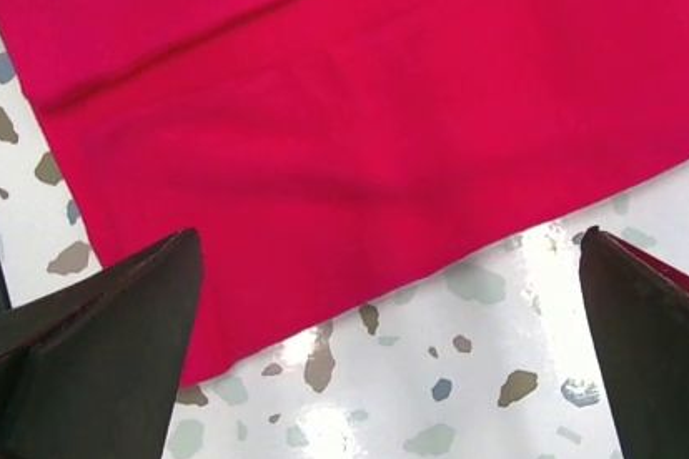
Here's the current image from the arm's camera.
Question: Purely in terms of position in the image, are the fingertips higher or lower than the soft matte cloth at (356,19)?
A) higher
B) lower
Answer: B) lower

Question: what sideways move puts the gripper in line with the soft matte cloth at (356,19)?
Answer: Left: 14 millimetres

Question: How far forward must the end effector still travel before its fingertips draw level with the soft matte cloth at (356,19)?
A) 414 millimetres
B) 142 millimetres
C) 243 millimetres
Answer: B) 142 millimetres

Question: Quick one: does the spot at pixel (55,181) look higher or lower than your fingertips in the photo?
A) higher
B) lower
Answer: A) higher

